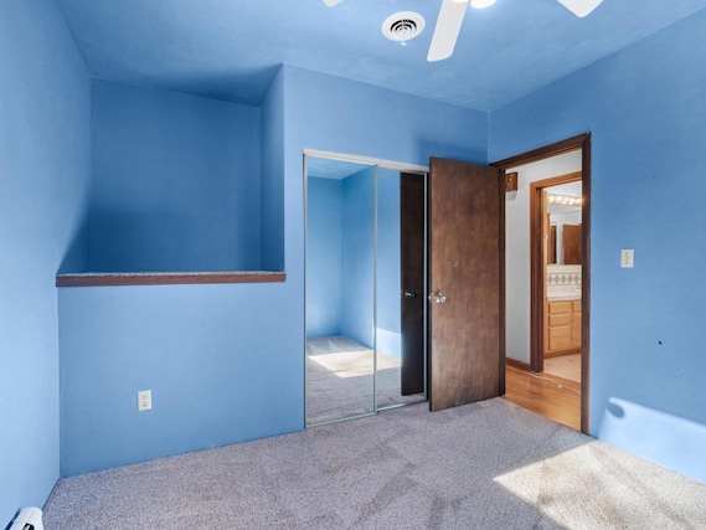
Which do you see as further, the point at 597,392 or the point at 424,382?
the point at 424,382

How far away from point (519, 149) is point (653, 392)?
1910 millimetres

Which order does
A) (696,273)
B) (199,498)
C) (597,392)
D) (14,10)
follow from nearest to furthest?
(14,10) < (199,498) < (696,273) < (597,392)

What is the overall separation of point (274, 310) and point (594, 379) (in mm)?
2158

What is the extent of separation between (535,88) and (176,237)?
3035mm

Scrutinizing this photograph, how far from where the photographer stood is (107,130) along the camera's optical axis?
8.22 feet

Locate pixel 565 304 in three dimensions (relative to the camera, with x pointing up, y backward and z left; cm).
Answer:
(-49, -444, -259)

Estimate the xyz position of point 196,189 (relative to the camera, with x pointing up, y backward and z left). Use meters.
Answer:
(0.62, -2.80, 1.28)

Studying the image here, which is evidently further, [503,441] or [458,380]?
[458,380]

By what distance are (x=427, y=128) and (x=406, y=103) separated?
26cm

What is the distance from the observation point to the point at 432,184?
2.71 metres

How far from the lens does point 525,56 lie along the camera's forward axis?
2325 millimetres

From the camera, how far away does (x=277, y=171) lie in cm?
249

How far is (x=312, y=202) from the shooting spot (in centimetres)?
350

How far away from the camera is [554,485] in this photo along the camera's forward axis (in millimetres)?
1850

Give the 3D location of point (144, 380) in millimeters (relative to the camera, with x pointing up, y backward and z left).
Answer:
(-661, -1960, 1198)

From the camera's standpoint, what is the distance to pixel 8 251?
4.20ft

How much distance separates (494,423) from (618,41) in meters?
2.58

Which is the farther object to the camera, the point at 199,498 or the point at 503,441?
the point at 503,441

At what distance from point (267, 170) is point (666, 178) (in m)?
2.58

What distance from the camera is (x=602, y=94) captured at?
2.37 metres

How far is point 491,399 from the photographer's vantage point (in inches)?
119

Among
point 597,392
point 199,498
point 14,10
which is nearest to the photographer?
point 14,10
